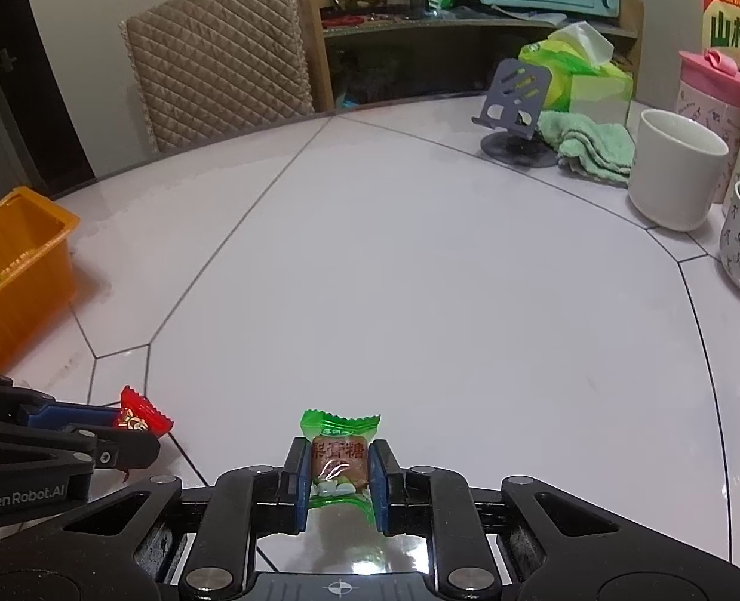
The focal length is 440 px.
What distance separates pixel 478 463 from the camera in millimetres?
201

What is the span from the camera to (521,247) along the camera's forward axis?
316mm

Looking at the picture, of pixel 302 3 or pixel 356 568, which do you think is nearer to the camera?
pixel 356 568

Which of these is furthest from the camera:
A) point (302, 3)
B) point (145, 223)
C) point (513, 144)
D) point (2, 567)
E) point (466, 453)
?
point (302, 3)

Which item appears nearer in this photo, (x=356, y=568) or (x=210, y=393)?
(x=356, y=568)

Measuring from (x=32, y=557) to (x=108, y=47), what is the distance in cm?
141.8

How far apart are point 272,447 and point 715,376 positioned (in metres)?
0.273

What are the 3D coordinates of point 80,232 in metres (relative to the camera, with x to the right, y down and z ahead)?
(-0.313, -0.082, 0.409)

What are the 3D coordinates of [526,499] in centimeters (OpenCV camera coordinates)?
(3.1, 3.8, 7.8)

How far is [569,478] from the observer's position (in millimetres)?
189

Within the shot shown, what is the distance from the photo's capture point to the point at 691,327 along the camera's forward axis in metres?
0.247

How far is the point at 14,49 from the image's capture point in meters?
1.832

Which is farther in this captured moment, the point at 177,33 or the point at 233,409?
the point at 177,33

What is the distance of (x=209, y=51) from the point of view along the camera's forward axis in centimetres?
91.4

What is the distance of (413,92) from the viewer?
4.168 feet

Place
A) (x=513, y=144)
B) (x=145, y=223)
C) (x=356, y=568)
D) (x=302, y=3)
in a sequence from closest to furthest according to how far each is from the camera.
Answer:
(x=356, y=568) → (x=145, y=223) → (x=513, y=144) → (x=302, y=3)

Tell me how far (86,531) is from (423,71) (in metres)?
1.445

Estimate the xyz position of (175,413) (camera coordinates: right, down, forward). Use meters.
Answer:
(-0.112, 0.064, 0.234)

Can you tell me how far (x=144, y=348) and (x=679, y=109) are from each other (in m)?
0.527

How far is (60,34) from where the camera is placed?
89.8 cm

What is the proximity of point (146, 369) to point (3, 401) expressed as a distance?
0.116 metres

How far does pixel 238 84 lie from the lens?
980mm

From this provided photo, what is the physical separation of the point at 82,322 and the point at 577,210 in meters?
0.418
